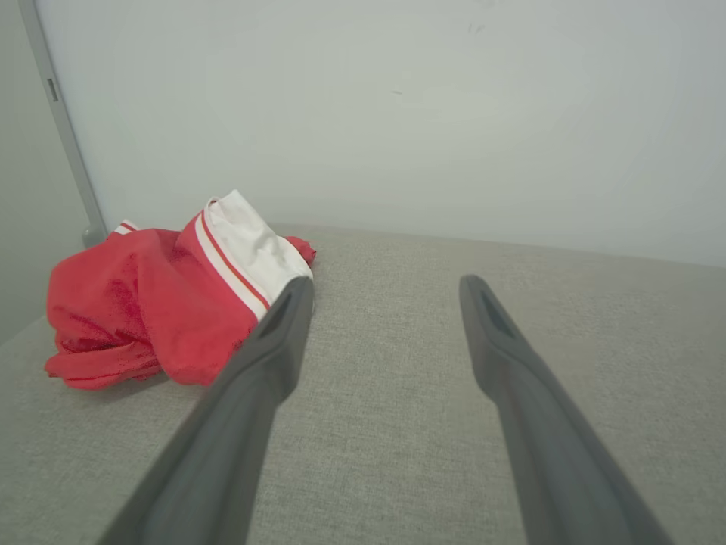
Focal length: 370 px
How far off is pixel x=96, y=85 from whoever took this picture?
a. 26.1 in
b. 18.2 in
a
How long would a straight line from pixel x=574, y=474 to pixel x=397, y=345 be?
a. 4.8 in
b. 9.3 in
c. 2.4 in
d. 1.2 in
b
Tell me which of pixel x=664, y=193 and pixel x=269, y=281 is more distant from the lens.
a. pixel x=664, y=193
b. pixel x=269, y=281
a
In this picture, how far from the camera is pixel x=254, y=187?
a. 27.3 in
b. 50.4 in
a
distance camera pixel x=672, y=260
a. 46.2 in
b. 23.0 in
b
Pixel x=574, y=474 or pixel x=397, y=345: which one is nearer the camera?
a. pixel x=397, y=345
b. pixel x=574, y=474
b
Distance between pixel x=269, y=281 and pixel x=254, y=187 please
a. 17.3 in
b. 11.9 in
a
